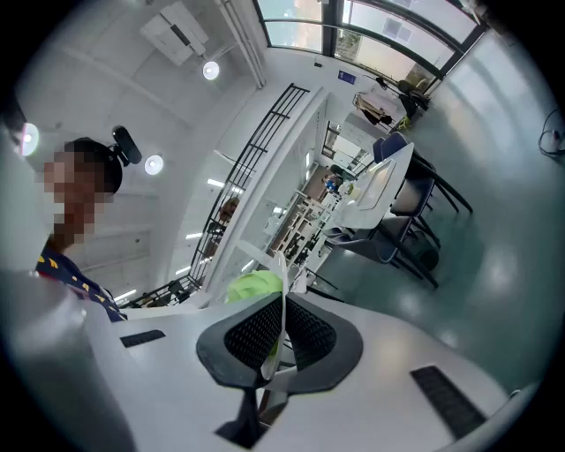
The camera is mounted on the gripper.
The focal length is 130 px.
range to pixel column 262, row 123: 346.9 cm
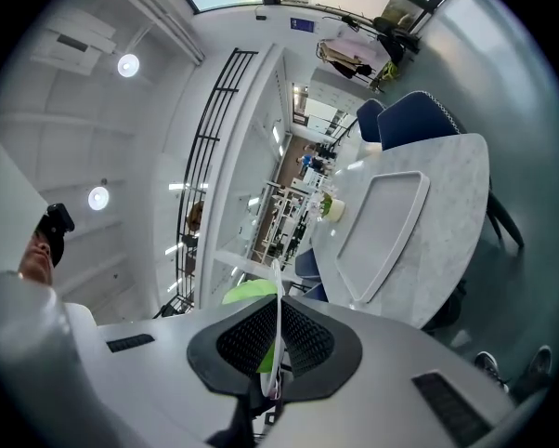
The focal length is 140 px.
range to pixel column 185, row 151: 321.3 cm
